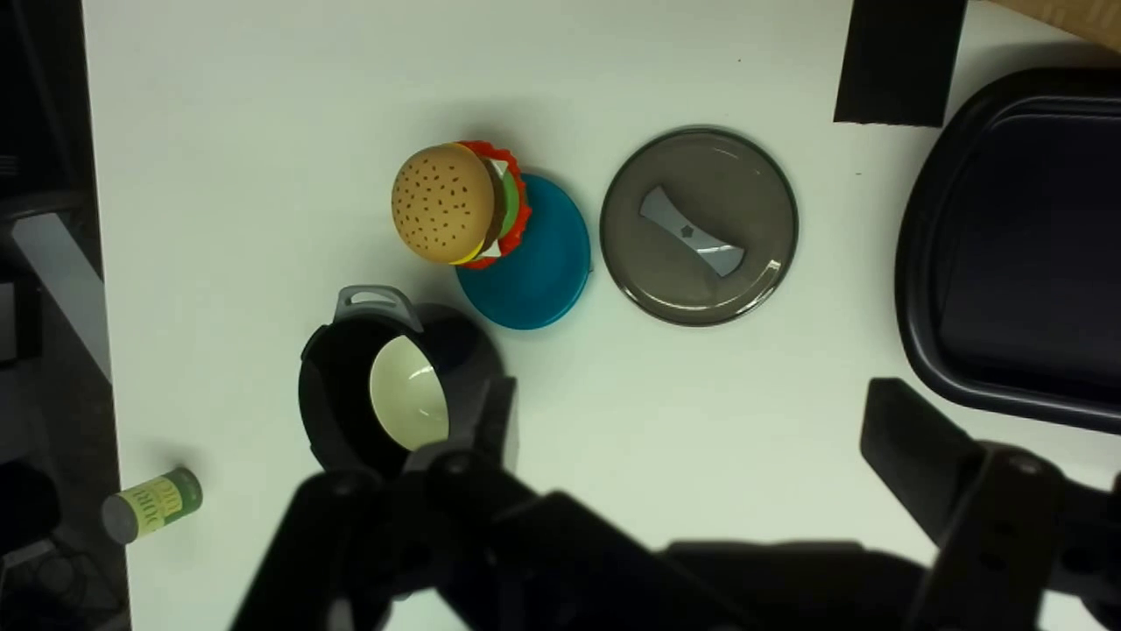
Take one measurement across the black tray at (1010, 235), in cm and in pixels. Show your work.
True size ≈ 15.3 cm
Edges: (1008, 76), (1008, 413)
Apparent size = 413 − 76 = 337 px
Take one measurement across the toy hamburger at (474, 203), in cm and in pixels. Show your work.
True size ≈ 8.0 cm
Edges: (394, 221), (524, 192)
Apparent size = √((524 − 394)² + (221 − 192)²) = 133 px
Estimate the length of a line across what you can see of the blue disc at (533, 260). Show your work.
True size ≈ 9.7 cm
Edges: (491, 320), (574, 203)
Apparent size = √((574 − 491)² + (320 − 203)²) = 143 px
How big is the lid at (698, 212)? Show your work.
True size ≈ 11.4 cm
Edges: (698, 128), (698, 325)
Apparent size = 325 − 128 = 197 px
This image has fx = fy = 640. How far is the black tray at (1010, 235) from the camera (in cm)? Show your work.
Distance = focal length × true size ÷ apparent size = 640 × 15.3 ÷ 337 = 29.1 cm
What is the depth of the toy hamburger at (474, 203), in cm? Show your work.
Distance = focal length × true size ÷ apparent size = 640 × 8.0 ÷ 133 = 38.5 cm
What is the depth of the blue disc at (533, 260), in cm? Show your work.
Distance = focal length × true size ÷ apparent size = 640 × 9.7 ÷ 143 = 43.4 cm
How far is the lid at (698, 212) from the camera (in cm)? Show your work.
Distance = focal length × true size ÷ apparent size = 640 × 11.4 ÷ 197 = 37.0 cm
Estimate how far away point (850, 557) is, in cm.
9.4
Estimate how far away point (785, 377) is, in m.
0.371
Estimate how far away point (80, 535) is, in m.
2.136
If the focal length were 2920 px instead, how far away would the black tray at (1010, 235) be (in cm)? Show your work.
Distance = focal length × true size ÷ apparent size = 2920 × 15.3 ÷ 337 = 132.6 cm
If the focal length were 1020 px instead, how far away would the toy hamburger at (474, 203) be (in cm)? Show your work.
Distance = focal length × true size ÷ apparent size = 1020 × 8.0 ÷ 133 = 61.4 cm
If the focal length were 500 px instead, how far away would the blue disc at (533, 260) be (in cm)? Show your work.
Distance = focal length × true size ÷ apparent size = 500 × 9.7 ÷ 143 = 33.9 cm
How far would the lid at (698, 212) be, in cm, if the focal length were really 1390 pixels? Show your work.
Distance = focal length × true size ÷ apparent size = 1390 × 11.4 ÷ 197 = 80.4 cm
